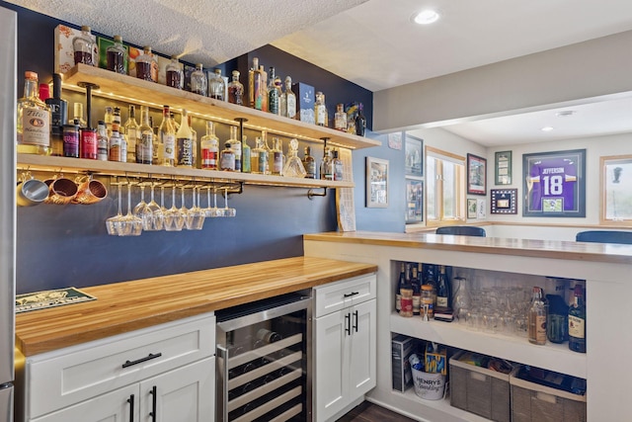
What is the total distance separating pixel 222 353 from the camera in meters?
1.41

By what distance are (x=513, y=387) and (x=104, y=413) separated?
1.91 meters

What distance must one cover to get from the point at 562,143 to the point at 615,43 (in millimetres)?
3980

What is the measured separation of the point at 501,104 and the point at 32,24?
113 inches

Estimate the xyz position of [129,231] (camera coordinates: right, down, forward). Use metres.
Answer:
(-0.79, 0.09, 1.51)

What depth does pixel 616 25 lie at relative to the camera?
2.15 m

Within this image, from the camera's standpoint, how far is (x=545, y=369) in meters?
1.77

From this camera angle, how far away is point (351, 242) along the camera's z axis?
95.8 inches

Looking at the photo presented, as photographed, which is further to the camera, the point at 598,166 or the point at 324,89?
the point at 598,166

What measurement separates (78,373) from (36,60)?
128 centimetres

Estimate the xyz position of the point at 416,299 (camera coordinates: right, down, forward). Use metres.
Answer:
(0.64, 0.57, 2.26)

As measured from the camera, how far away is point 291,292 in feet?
5.79

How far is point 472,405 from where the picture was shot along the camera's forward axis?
202 centimetres

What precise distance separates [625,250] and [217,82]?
85.2 inches

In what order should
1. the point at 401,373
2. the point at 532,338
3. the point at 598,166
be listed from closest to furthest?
the point at 532,338 → the point at 401,373 → the point at 598,166

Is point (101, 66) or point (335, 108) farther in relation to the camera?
point (335, 108)

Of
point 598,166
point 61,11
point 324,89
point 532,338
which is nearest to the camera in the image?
point 61,11

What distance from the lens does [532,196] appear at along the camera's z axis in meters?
6.02

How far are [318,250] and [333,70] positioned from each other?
146 centimetres

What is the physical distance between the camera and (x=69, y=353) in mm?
1050

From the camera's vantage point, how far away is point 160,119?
1878mm

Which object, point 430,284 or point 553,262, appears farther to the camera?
point 430,284

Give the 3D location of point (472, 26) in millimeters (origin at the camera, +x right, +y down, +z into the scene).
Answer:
(954, -1125, 2166)
